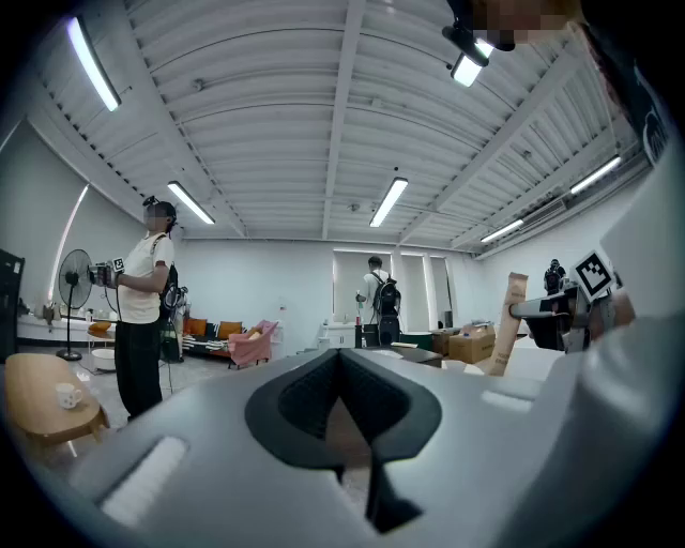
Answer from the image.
**Question:** Straight-line distance, pixel column 354, row 280 to pixel column 222, row 303? (Unit: m) Round it. Return JSON.
**Answer:** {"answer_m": 3.2}

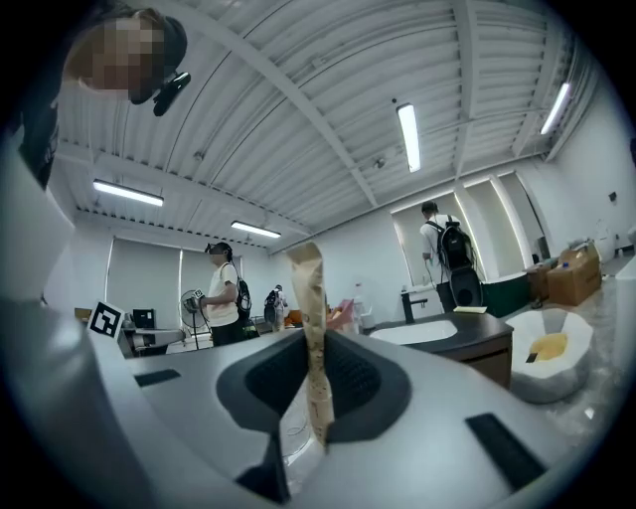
**Question:** Straight-line distance, pixel column 238, row 313 to pixel column 279, row 168? (Unit: m) Round it. Return JSON.
**Answer:** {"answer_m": 2.1}

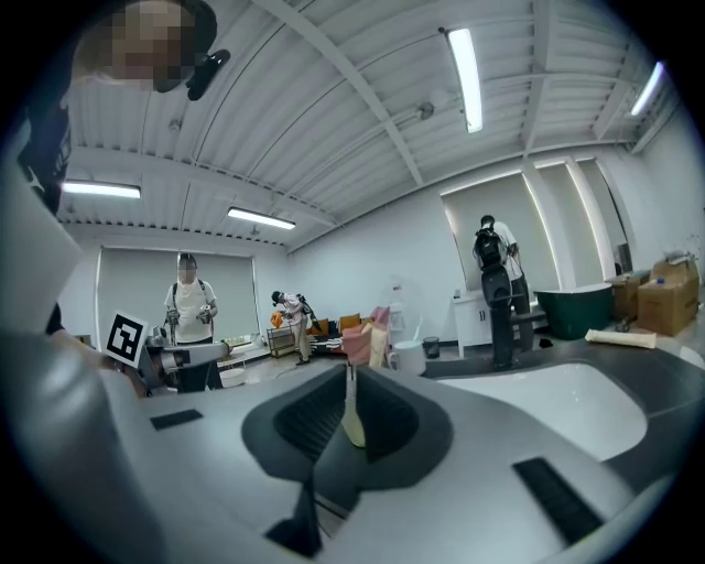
**Question:** Straight-line distance, pixel column 424, row 285 to pixel column 351, row 169? (Unit: m) Round it. Return JSON.
**Answer:** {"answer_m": 2.2}

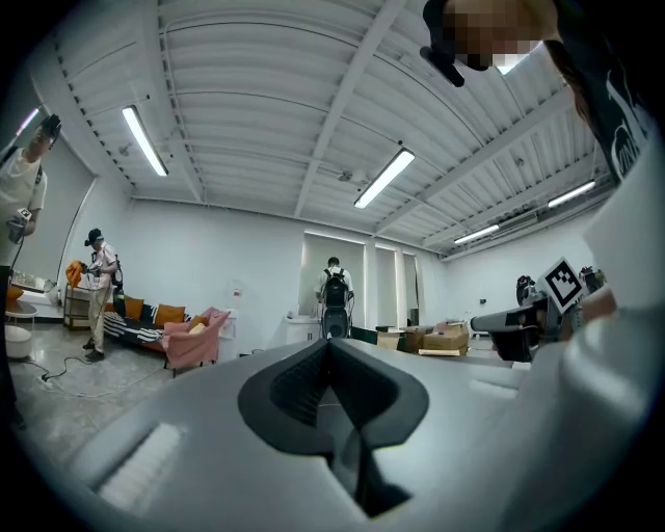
**Question:** Straight-line distance, pixel column 217, row 284 to pixel column 191, row 325? (Unit: m) Round it. Return JSON.
**Answer:** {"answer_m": 1.0}

